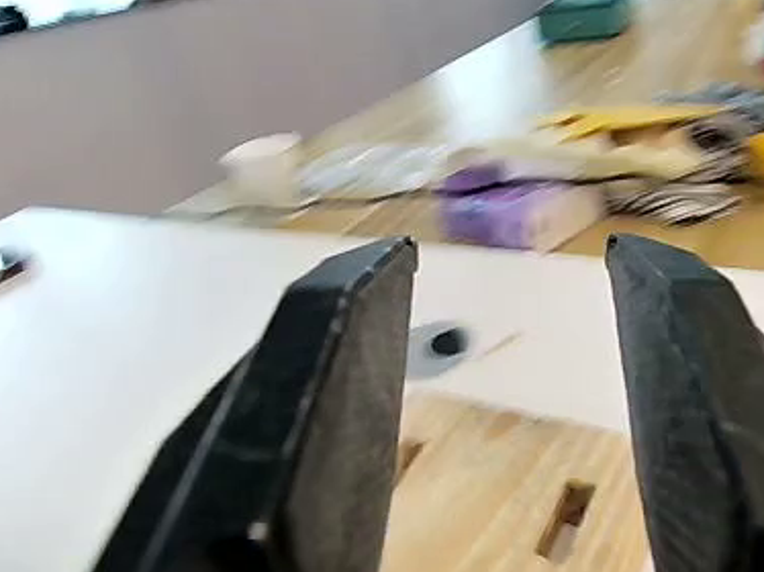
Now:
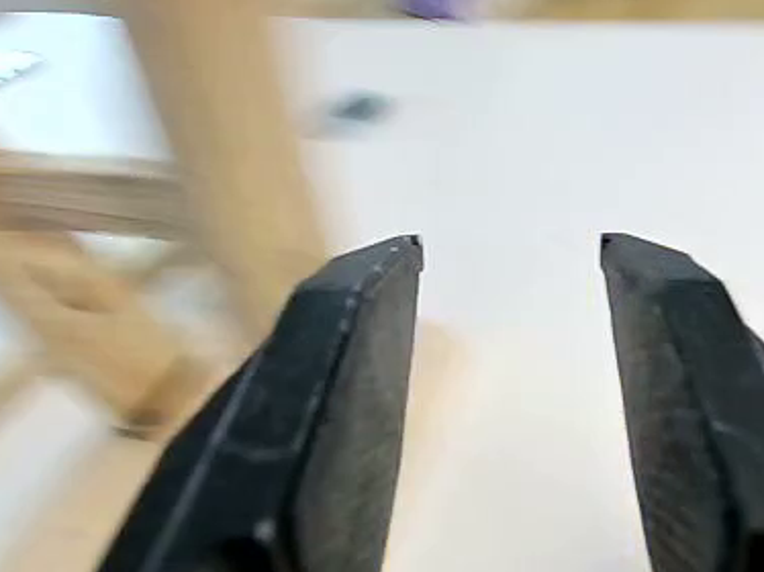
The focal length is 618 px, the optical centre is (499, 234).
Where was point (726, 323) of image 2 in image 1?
on the gripper
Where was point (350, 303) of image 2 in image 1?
on the gripper
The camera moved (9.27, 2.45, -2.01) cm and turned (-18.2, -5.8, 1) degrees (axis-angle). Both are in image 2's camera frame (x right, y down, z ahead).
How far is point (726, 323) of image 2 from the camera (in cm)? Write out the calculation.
Same point in image 1: it moves with the camera, so can't triangulate
Depth by eye ≈ 6.8 cm
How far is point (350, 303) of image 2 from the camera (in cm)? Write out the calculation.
Same point in image 1: it moves with the camera, so can't triangulate
Depth by eye ≈ 7.0 cm
